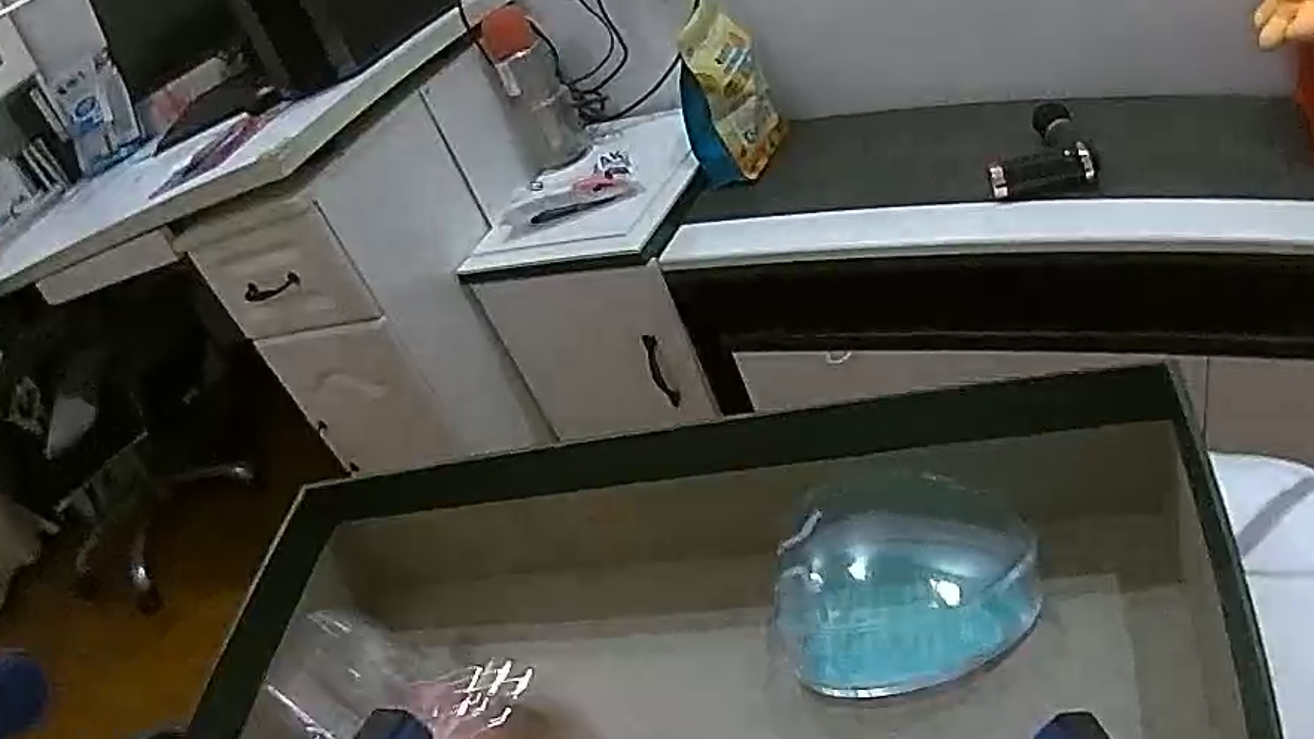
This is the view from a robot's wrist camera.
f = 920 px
How wide is the teal dish, so I know how far to open the claw? Answer: 7.1 cm or so.
How far from the camera would you say the teal dish is? Answer: Roughly 23.5 cm from the viewpoint.
